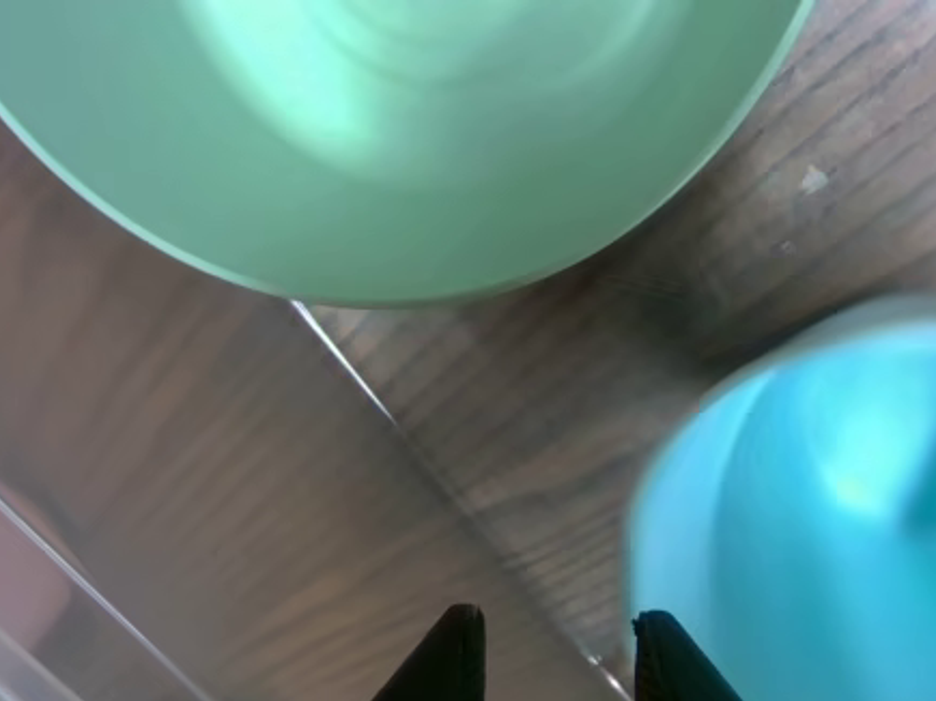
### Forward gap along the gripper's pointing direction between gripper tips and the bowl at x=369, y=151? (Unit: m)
About 0.069 m

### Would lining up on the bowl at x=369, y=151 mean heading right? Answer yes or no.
No

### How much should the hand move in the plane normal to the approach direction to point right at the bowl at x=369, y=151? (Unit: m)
Left by 0.037 m, up by 0.054 m

